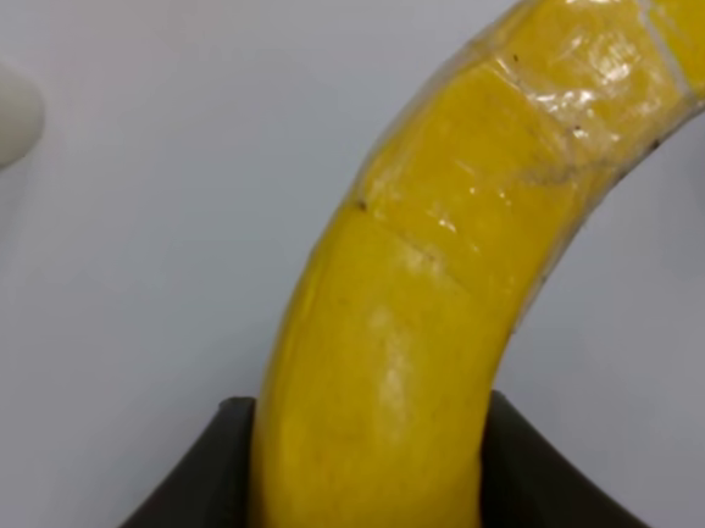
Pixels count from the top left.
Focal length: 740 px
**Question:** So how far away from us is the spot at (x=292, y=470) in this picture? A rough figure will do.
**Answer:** 9 cm

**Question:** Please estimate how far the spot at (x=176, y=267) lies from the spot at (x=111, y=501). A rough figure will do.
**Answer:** 11 cm

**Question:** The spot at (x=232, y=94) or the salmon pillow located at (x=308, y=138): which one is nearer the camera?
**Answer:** I can't tell, because I don't see any salmon pillow.

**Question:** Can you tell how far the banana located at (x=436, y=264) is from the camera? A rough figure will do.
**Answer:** 9 cm

